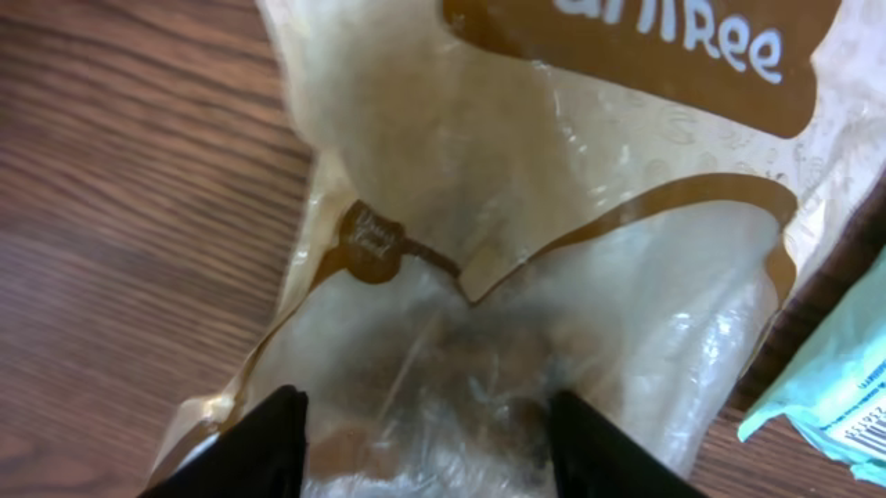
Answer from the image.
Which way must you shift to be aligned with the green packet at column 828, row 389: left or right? right
